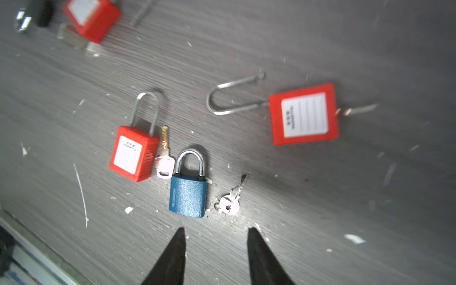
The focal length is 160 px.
Cutting a strip off one side of this photo to lose the small blue padlock at pixel (187,196) but keep the red block-shaped plastic padlock at pixel (92,15), which side should I cut, right or left?
right

Pick the item nearer the photo's right edge: the silver key at pixel (165,161) or the red block-shaped plastic padlock at pixel (92,15)?
the silver key

Turn the image a quarter turn anticlockwise: which of the small blue padlock at pixel (187,196) or the keyed red padlock at pixel (136,144) is then nearer the left-hand edge?
the keyed red padlock

If a horizontal line swept down the image from its top edge, which would it touch first, the keyed red padlock at pixel (136,144) or the red block-shaped plastic padlock at pixel (92,15)?
the red block-shaped plastic padlock

